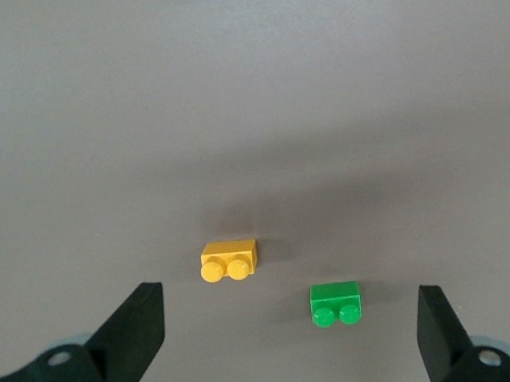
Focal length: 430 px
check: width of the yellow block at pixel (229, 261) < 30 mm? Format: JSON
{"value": false}
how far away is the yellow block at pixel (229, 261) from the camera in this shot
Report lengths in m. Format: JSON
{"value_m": 0.520}
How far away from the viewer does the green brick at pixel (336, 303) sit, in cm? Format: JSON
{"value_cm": 54.1}
